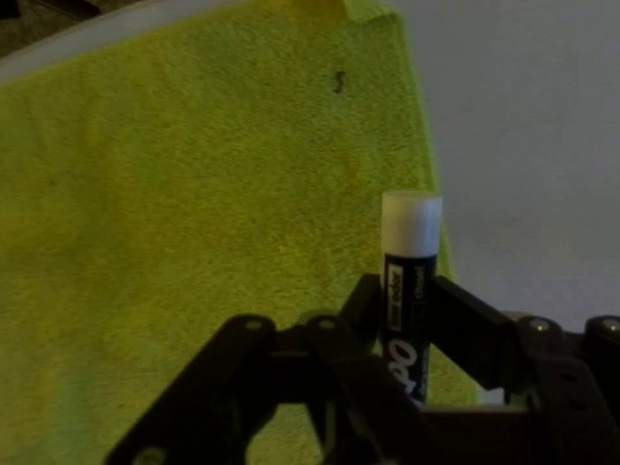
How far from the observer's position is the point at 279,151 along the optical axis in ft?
0.738

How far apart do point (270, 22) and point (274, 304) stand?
134mm

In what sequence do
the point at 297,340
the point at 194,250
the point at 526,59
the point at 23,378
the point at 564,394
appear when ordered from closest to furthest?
1. the point at 564,394
2. the point at 297,340
3. the point at 526,59
4. the point at 194,250
5. the point at 23,378

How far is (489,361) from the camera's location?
131 millimetres

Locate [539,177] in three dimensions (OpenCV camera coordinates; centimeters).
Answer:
(10.5, -2.5, 21.6)

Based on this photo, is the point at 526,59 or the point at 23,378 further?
the point at 23,378

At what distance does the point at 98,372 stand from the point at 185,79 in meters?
0.166

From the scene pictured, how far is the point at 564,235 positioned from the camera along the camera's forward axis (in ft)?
0.725

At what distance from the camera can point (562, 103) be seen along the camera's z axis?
0.208 m

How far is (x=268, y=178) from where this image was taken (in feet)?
0.749

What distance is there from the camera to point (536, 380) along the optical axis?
3.64 inches

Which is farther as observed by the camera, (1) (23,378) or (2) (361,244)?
(1) (23,378)

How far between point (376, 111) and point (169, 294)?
0.139m

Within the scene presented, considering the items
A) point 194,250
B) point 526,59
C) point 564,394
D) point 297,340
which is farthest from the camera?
point 194,250

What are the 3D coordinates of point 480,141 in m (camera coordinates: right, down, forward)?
(0.078, -0.042, 0.215)

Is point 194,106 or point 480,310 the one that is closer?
point 480,310

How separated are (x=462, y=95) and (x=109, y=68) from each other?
164mm

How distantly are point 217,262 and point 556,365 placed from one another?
0.175 meters

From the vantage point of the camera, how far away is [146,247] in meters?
0.244

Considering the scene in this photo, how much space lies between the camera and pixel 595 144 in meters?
0.211

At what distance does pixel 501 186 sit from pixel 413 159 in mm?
43

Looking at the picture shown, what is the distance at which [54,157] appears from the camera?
23.9 centimetres

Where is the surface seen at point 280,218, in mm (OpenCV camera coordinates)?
(-14, -7, 232)
